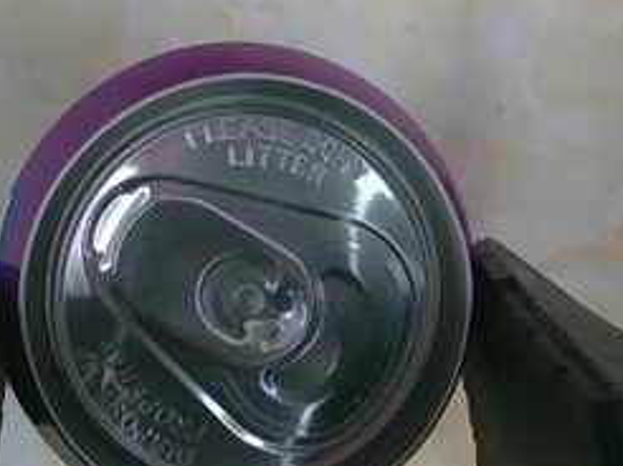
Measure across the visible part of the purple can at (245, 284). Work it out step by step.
True size ~ 5.9 cm
Endpoints: (3, 284), (469, 284)
Size in pixels = 469 - 3 = 466 px
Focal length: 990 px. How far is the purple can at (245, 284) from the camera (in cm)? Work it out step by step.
Distance = focal length * true size / size in pixels = 990 * 5.9 / 466 = 12.5 cm
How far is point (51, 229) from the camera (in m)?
0.123
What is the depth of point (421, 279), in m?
0.124
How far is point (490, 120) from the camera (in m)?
0.236
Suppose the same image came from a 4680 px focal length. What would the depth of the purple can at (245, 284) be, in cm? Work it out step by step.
Distance = focal length * true size / size in pixels = 4680 * 5.9 / 466 = 59.3 cm
